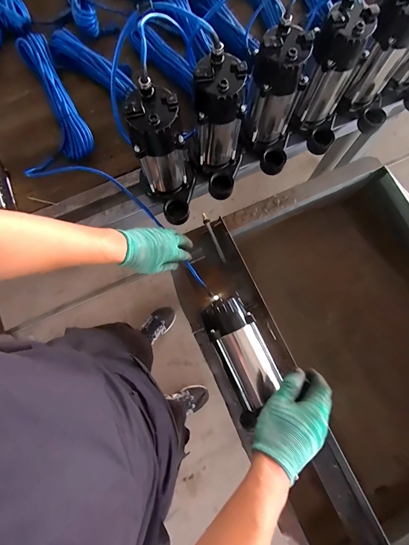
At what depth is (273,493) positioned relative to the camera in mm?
340

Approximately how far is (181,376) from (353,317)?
2.951ft

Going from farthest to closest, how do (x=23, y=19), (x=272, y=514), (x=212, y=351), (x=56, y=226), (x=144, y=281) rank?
(x=144, y=281) > (x=23, y=19) > (x=212, y=351) > (x=56, y=226) > (x=272, y=514)

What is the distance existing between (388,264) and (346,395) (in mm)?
347

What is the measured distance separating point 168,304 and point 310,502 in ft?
3.081

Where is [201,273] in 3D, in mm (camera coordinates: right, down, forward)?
(-9, 3, 733)

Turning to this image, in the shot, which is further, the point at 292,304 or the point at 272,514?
the point at 292,304

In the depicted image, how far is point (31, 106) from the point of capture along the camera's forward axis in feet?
2.411

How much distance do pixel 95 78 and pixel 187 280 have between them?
1.928ft

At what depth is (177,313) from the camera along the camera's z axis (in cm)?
143.1

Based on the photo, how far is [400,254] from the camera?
72.3 centimetres

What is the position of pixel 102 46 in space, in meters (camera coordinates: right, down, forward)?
(-0.273, -0.604, 0.764)

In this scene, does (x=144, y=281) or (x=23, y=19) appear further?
(x=144, y=281)

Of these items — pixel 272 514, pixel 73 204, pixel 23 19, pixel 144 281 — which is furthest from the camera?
pixel 144 281

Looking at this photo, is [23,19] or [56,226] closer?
[56,226]

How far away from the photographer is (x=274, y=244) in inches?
34.06

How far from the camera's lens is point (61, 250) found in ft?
1.294

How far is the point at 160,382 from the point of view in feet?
4.565

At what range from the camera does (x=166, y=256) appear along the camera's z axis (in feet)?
1.752

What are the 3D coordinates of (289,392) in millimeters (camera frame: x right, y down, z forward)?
(121, 170, 404)

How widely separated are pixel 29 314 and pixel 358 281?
1445mm

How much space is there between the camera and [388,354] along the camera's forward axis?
2.230 ft

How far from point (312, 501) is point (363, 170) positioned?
85.2 centimetres
